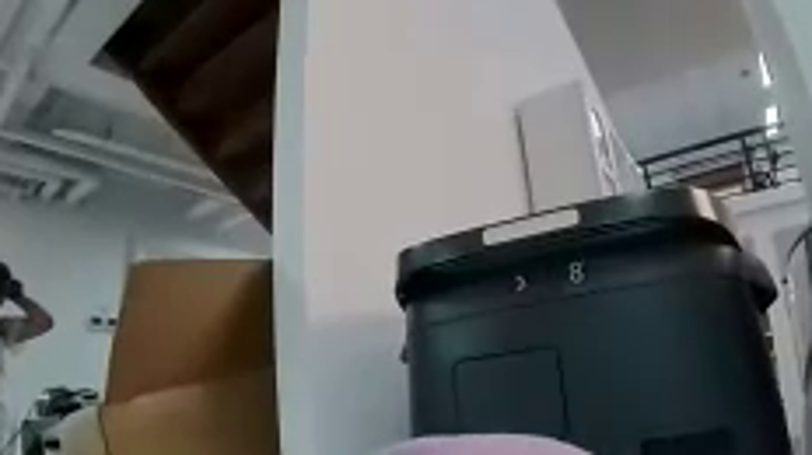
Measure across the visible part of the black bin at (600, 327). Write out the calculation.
Physical span ~ 49.8 cm
Edges: (413, 432), (775, 388)
Span in the image = sqrt((775 - 413)**2 + (432 - 388)**2) = 365 px
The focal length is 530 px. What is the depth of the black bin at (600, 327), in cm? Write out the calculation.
Distance from the camera = focal length * physical span / span in the image = 530 * 49.8 / 365 = 72.3 cm
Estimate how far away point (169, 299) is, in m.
0.770
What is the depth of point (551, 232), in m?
0.646
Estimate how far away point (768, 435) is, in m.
0.603
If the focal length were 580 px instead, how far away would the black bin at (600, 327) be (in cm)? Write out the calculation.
Distance from the camera = focal length * physical span / span in the image = 580 * 49.8 / 365 = 79.1 cm
